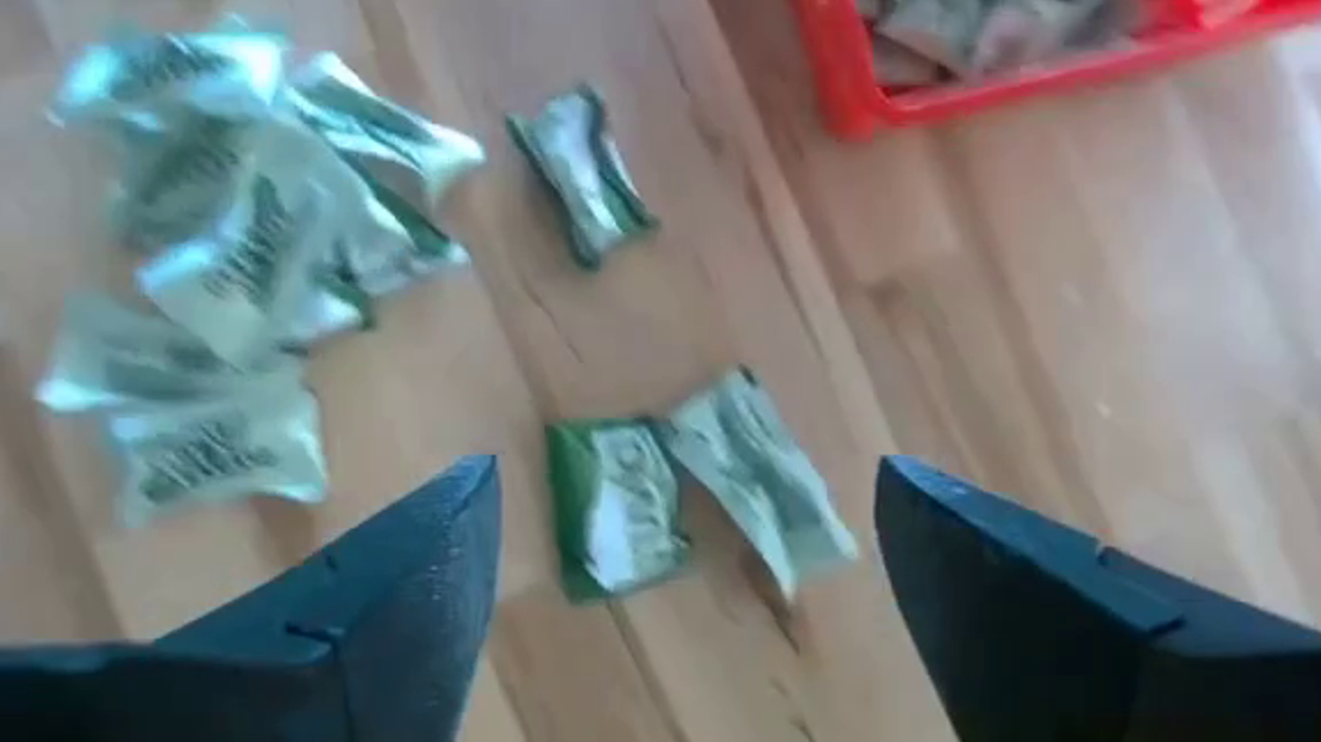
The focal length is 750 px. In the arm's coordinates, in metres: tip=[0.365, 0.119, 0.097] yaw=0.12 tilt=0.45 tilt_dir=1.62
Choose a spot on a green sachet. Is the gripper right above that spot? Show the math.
Green sachet: at (612, 481)
Going straight down, the gripper lands at: (653, 456)
Error right in the image ≈ -0.012 m
Error up in the image ≈ -0.007 m
Image right, in the arm's axes = (cos(yaw), sin(yaw)) = (cos(0.12), sin(0.12)) = (0.993, 0.120)
Image up, in the arm's axes = (-sin(yaw), cos(yaw)) = (-0.120, 0.993)
Move = error right × image right + error up × image up = -0.012 × (0.993, 0.120) + (-0.007) × (-0.120, 0.993) = (-0.011, -0.008) m
Target = tip + move = (0.365, 0.119) + (-0.011, -0.008) = (0.354, 0.111) m
Length of the move = √((-0.011)² + (-0.008)²) = 0.014 m
Lined up (within 0.02 m)? 0.014 < 0.02, so yes
